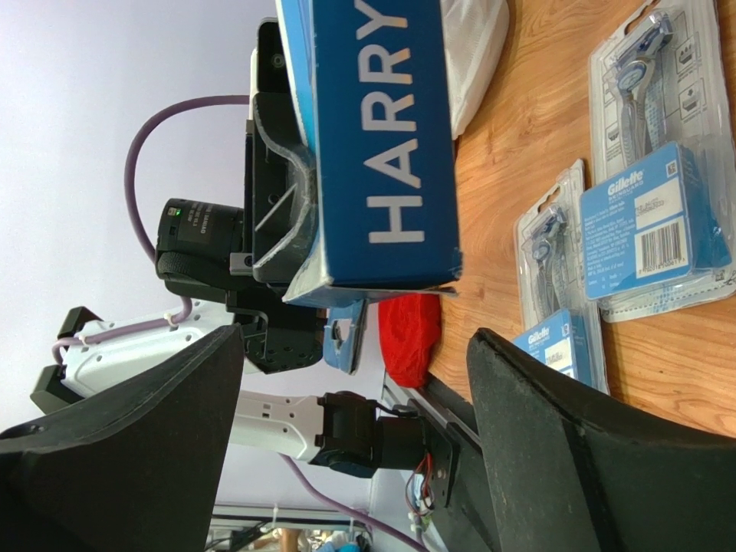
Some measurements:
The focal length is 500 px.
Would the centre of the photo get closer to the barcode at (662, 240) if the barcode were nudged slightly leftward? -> Yes
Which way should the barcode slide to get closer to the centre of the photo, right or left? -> Left
